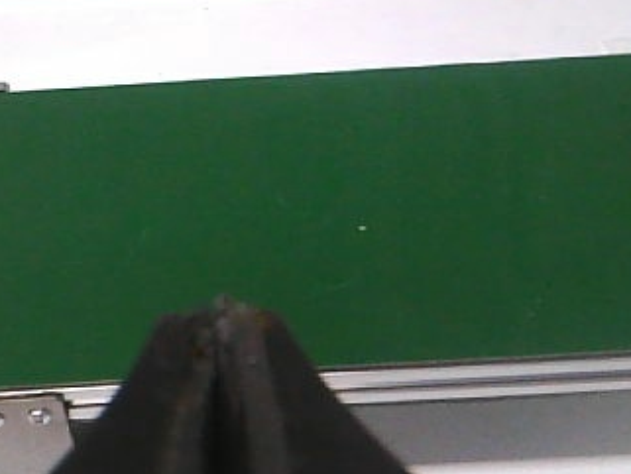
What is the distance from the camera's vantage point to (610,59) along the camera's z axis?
1.422 feet

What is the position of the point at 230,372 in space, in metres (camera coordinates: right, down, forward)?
(-0.009, 0.014, 0.101)

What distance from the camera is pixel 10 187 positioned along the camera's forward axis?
37.5 cm

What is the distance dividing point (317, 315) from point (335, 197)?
5.6 centimetres

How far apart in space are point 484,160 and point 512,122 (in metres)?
0.026

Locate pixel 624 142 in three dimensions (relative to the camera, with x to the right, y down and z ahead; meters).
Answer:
(0.122, -0.038, 0.401)

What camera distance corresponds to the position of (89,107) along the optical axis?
1.327 feet

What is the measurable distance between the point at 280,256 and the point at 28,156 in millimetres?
115

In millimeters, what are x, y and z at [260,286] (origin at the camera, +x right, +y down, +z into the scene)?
(-20, 18, 350)

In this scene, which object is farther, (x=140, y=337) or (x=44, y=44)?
(x=44, y=44)

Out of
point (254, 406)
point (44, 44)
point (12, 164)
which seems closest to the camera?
point (254, 406)

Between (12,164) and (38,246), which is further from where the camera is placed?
(12,164)

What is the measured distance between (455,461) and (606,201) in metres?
0.114

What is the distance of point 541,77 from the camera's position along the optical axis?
1.393 ft

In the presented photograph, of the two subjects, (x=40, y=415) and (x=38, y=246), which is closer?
(x=40, y=415)

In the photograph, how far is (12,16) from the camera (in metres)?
0.548

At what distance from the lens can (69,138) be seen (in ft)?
1.289

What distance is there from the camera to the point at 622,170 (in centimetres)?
39.2

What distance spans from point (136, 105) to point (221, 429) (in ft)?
1.047

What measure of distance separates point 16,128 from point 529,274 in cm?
21.3

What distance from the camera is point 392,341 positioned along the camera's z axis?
33.7 centimetres

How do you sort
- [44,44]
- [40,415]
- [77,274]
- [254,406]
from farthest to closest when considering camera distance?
1. [44,44]
2. [77,274]
3. [40,415]
4. [254,406]

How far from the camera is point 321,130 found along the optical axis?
0.400 m
